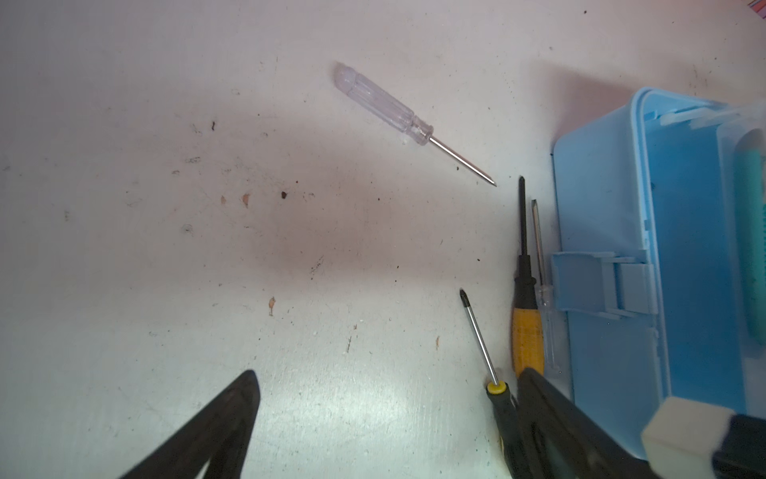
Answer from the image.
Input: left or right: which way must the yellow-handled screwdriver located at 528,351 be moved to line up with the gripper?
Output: Left.
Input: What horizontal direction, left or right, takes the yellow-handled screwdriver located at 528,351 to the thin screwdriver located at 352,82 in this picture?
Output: Left.
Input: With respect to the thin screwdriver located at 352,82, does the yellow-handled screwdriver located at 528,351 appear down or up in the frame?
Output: Down.
